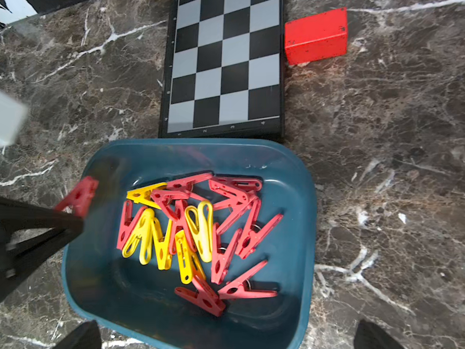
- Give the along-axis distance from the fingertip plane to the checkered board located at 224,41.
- roughly 265 mm
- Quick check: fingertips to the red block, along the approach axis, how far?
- roughly 225 mm
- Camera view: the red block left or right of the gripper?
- right
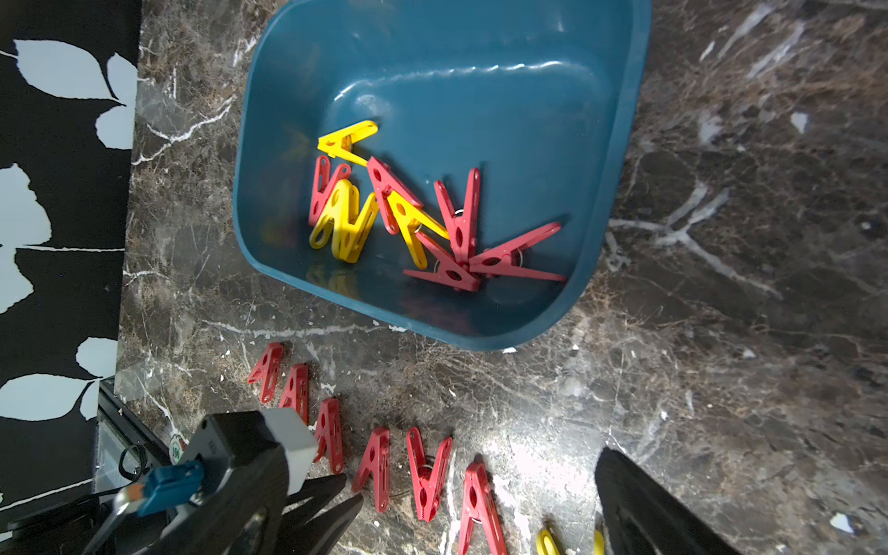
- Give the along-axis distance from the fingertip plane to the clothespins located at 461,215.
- roughly 143 mm
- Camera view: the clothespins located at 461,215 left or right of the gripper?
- right
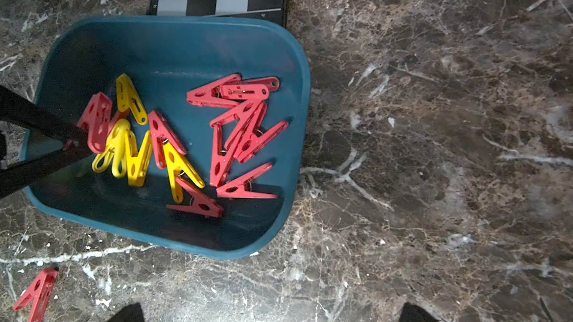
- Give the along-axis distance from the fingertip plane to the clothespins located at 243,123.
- roughly 172 mm
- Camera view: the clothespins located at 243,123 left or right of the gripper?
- left
